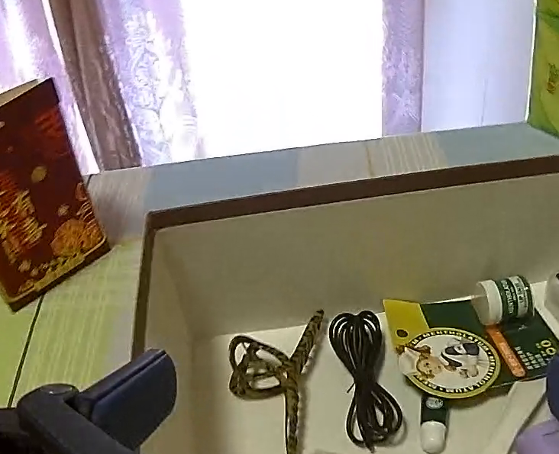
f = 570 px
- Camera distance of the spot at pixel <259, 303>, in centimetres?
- 37.7 cm
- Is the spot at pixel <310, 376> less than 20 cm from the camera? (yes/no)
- no
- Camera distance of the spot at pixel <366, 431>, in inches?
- 12.4 in
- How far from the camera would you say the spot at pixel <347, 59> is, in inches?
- 50.0 in
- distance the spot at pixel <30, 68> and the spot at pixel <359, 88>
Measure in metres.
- 0.826 m
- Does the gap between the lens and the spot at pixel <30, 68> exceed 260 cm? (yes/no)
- no
